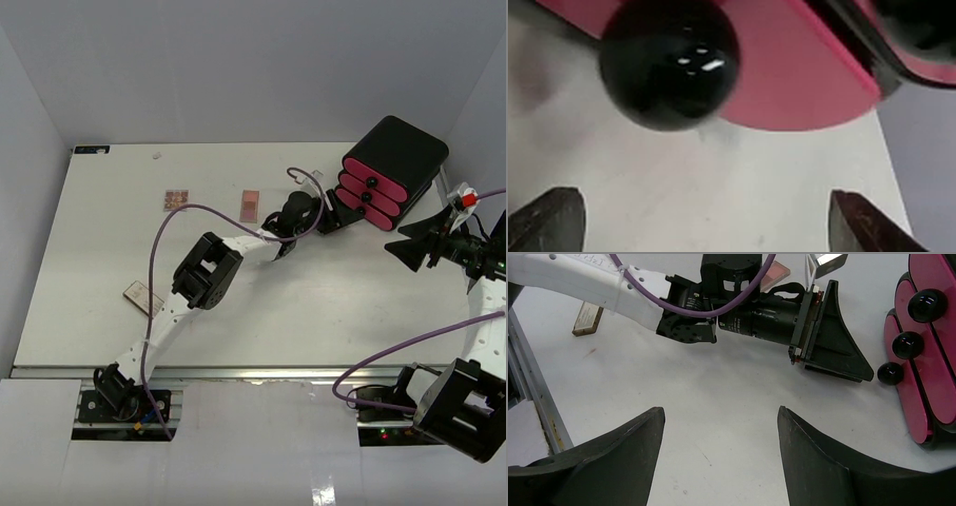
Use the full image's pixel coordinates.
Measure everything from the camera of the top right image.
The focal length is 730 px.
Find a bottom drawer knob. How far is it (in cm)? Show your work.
Location: (669, 58)
Edges: (620, 11), (718, 108)
Size in the image = √((718 - 620)² + (108 - 11)²) = 138 px
True size ≈ 2.8 cm
Depth = focal length × true size / size in the image = 730 × 2.8 / 138 = 14.8 cm
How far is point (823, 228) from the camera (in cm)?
31.0
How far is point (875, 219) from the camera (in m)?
0.121
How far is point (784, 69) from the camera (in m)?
0.189
